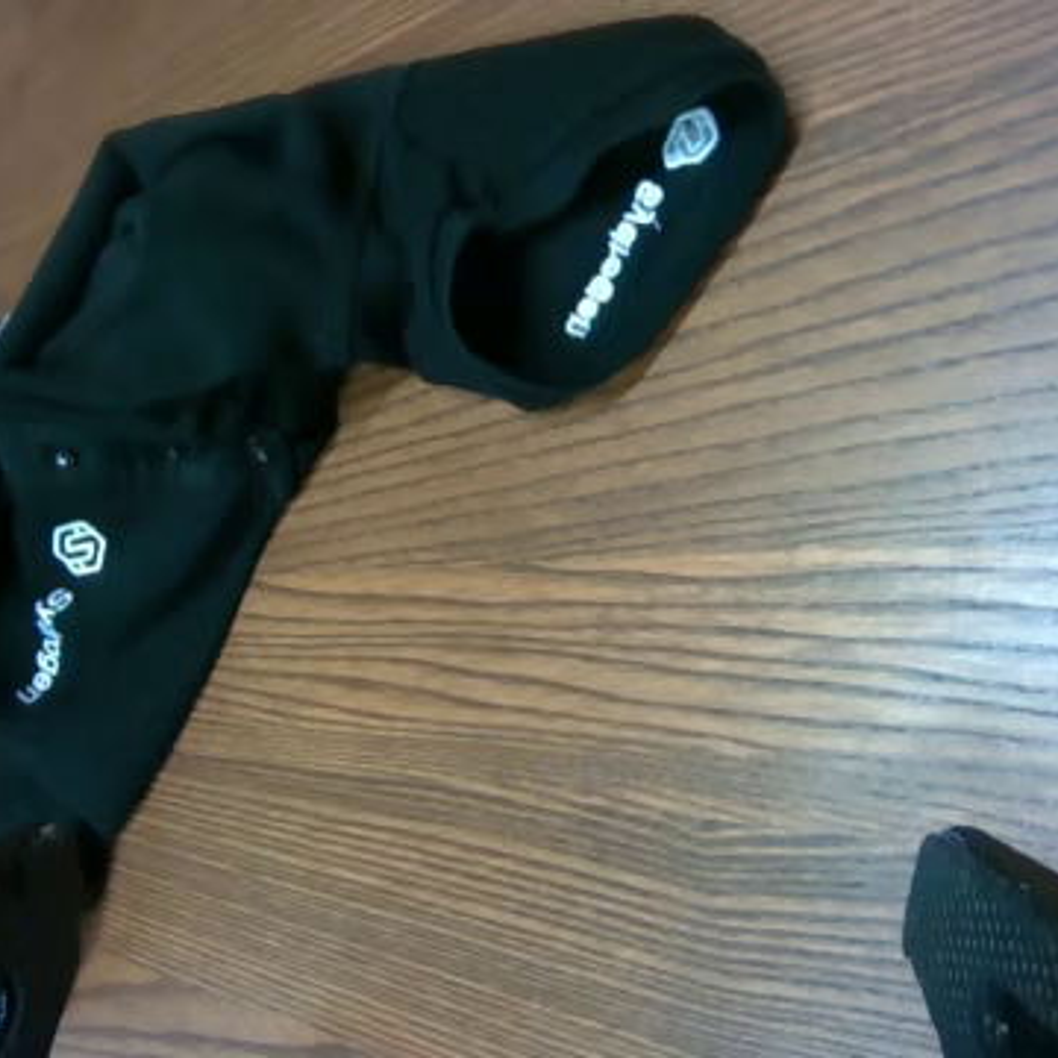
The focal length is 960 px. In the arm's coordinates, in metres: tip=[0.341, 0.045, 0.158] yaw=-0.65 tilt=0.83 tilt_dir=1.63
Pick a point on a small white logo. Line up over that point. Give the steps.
Small white logo: at (74, 539)
Going straight down, the gripper lands at: (902, 764)
Error right in the image: about -0.302 m
Error up in the image: about 0.076 m
Image right, in the arm's axes = (cos(yaw), sin(yaw)) = (cos(-0.65), sin(-0.65)) = (0.796, -0.605)
Image up, in the arm's axes = (-sin(yaw), cos(yaw)) = (0.605, 0.796)
Move = error right * image right + error up * image up = -0.302 * (0.796, -0.605) + 0.076 * (0.605, 0.796) = (-0.194, 0.243) m
Target = tip + move = (0.341, 0.045) + (-0.194, 0.243) = (0.147, 0.288) m
Distance to move = sqrt((-0.194)^2 + 0.243^2) = 0.311 m
Lined up to begin with (within 0.02 m)? 0.311 >= 0.02, so no
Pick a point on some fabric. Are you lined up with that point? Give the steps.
Fabric: at (459, 218)
Going straight down, the gripper lands at: (902, 764)
Error right in the image: about -0.114 m
Error up in the image: about 0.163 m
Image right, in the arm's axes = (cos(yaw), sin(yaw)) = (cos(-0.65), sin(-0.65)) = (0.796, -0.605)
Image up, in the arm's axes = (-sin(yaw), cos(yaw)) = (0.605, 0.796)
Move = error right * image right + error up * image up = -0.114 * (0.796, -0.605) + 0.163 * (0.605, 0.796) = (0.008, 0.199) m
Target = tip + move = (0.341, 0.045) + (0.008, 0.199) = (0.349, 0.244) m
Distance to move = sqrt(0.008^2 + 0.199^2) = 0.199 m
Lined up (within 0.02 m)? 0.199 >= 0.02, so no
